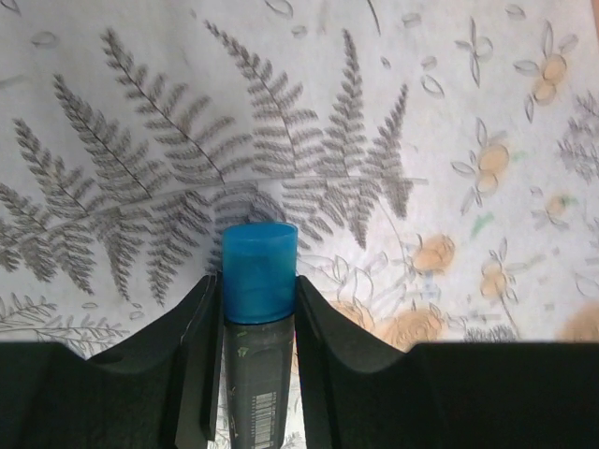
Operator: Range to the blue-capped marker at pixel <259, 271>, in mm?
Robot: About 131 millimetres
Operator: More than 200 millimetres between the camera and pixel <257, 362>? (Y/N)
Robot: N
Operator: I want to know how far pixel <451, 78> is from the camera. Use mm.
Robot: About 144 millimetres
